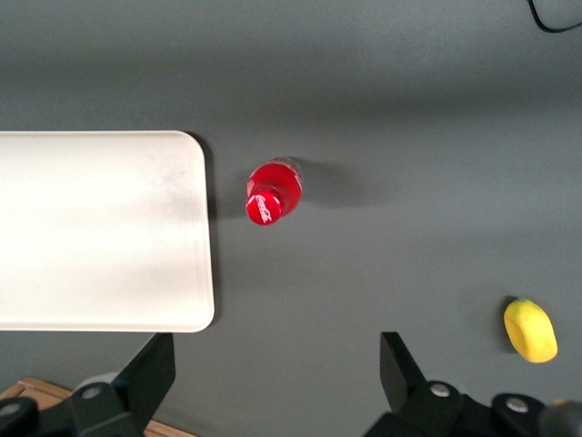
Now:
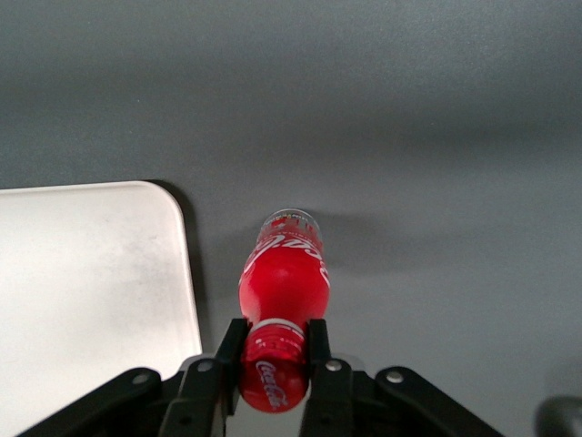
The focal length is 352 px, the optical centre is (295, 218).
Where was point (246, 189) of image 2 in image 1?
[249, 142]
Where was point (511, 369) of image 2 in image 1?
[432, 287]
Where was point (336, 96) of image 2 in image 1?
[313, 81]
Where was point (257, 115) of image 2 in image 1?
[260, 91]
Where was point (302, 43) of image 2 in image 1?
[292, 44]
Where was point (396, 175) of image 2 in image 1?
[352, 138]
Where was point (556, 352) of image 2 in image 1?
[464, 277]
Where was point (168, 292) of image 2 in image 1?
[190, 213]
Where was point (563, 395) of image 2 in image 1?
[468, 310]
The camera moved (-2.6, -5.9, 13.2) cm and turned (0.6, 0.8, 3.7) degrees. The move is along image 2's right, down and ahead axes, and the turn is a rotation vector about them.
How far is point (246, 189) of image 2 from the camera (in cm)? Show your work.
Same point in image 1: (249, 142)
Lens distortion: small
Corrected for the turn = (249, 142) rotated by (-0.6, -0.8, -3.7) degrees = (239, 149)
Shift in y = 149 − 189 = -40 px
Pixels from centre = 149 − 218 = -69 px
Depth = (focal length × move down − pixels from centre × move ahead) / shift = (352 × (-5.9) − (-69) × 13.2) / (-40) = (-2076.8 − (-910.8)) / (-40) = -1166 / (-40) = 29.1 cm
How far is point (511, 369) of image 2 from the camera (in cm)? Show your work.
Same point in image 1: (432, 287)
Lens distortion: small
Corrected for the turn = (432, 287) rotated by (-0.6, -0.8, -3.7) degrees = (431, 282)
Shift in y = 282 − 369 = -87 px
Pixels from centre = 282 − 218 = 64 px
Depth = (focal length × move down − pixels from centre × move ahead) / shift = (352 × (-5.9) − 64 × 13.2) / (-87) = (-2076.8 − 844.8) / (-87) = -2921.6 / (-87) = 33.6 cm
